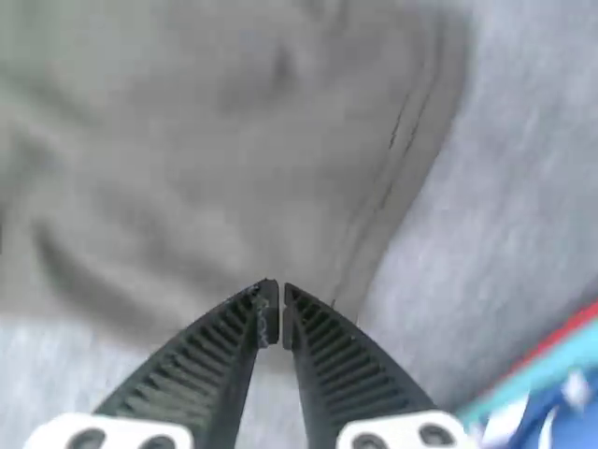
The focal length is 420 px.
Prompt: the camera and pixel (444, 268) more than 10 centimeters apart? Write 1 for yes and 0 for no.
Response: 1

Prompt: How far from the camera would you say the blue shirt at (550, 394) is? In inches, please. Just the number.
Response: 7.2

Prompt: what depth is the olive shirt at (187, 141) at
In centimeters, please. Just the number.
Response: 16.8

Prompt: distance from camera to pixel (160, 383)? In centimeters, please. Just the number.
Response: 8.7

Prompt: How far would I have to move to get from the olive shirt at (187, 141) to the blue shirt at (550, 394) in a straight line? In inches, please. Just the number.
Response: 7.3

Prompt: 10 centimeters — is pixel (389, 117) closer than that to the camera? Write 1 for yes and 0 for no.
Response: 0

